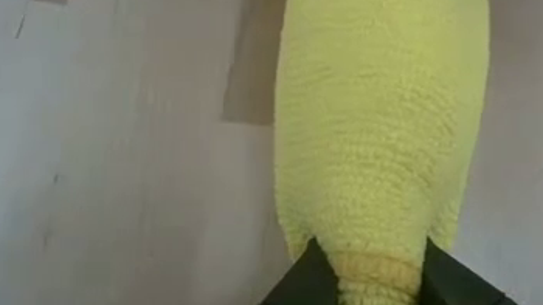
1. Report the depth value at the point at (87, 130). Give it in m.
~0.118 meters
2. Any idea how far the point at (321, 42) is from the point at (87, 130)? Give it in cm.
~5.7 centimeters
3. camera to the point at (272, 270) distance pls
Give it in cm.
~11.0 centimeters
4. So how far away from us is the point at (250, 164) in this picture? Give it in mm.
~117 millimeters
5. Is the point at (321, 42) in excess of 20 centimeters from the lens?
nope
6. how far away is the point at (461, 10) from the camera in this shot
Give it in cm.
~11.0 centimeters
